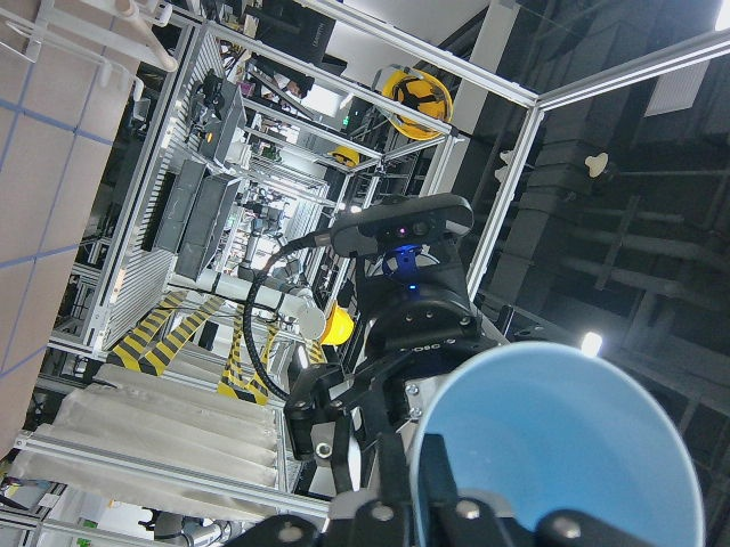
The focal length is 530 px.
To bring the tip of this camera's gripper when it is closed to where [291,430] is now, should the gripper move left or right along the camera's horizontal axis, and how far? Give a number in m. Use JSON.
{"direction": "left", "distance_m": 0.048}

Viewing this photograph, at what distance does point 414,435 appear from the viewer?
14.7 centimetres

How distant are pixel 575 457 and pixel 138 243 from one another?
6.129 feet

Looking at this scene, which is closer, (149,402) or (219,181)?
(219,181)

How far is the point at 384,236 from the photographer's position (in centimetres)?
32.0

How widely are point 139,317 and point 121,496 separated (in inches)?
29.46

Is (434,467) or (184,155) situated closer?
(434,467)

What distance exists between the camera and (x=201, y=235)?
1.963 meters

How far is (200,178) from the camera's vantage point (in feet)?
6.303

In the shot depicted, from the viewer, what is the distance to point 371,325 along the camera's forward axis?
0.308 metres

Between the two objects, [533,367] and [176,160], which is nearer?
[533,367]

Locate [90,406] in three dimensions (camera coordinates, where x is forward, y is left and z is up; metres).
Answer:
(2.748, 1.443, -0.680)

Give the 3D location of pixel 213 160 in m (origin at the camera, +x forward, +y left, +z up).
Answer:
(2.341, 0.683, 0.512)

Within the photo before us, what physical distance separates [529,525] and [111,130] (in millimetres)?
1189

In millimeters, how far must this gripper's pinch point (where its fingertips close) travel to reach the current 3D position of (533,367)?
50

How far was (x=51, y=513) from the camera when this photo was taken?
78.40 inches

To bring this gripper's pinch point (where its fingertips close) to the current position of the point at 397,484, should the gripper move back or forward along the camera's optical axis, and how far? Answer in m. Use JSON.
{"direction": "back", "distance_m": 0.034}

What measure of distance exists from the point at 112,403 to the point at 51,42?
247.6cm

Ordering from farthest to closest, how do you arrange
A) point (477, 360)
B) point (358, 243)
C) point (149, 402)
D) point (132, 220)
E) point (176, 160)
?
point (149, 402), point (176, 160), point (132, 220), point (358, 243), point (477, 360)

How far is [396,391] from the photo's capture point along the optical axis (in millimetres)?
265

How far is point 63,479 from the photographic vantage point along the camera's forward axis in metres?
2.114

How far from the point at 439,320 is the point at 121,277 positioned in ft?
5.580

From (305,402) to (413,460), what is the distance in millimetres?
123

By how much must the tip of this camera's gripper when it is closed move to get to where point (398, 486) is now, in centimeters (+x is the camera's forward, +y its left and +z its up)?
(-3.4, 0.5, 0.7)

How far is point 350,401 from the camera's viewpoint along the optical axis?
0.250 meters

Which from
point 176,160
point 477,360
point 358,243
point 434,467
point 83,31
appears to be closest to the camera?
point 434,467

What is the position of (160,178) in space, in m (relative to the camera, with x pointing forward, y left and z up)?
(1.814, 0.713, 0.334)
